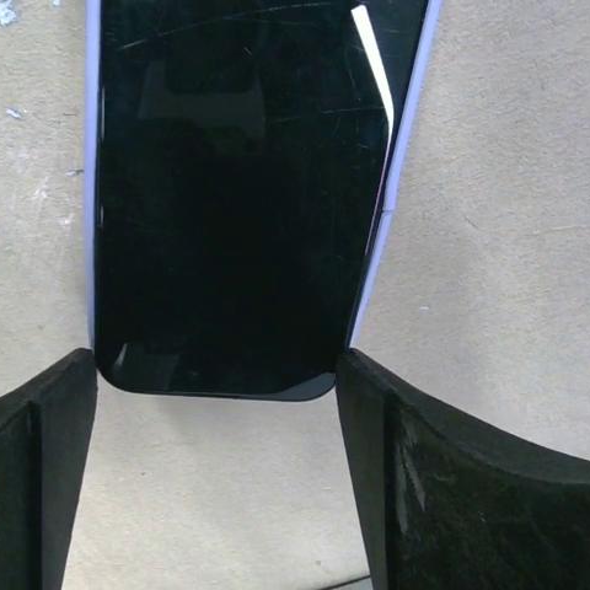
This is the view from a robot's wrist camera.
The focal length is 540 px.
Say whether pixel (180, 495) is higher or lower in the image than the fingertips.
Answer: Lower
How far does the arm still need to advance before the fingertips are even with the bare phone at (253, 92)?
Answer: About 3.1 centimetres
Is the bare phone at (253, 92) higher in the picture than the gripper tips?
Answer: Yes
